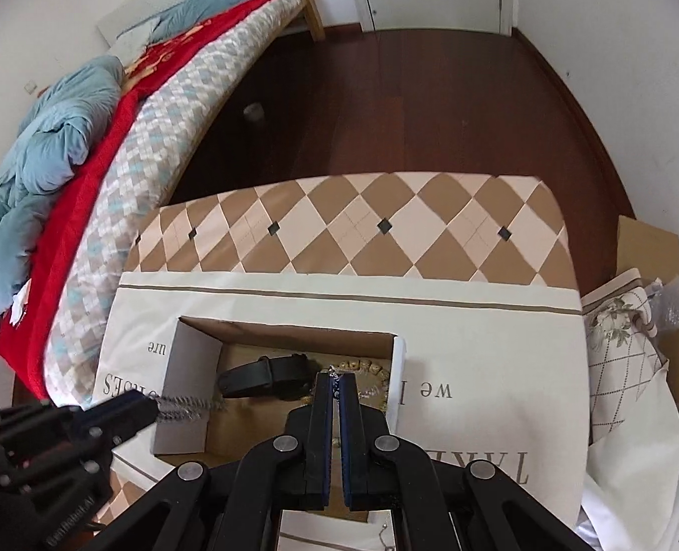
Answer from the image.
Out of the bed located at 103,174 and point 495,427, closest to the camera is point 495,427.
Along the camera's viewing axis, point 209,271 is 33 cm out.
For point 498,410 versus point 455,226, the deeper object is point 455,226.
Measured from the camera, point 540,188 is 28 cm away.
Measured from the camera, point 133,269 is 37 cm away.
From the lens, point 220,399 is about 26 cm away.
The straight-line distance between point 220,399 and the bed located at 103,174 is 54 cm.
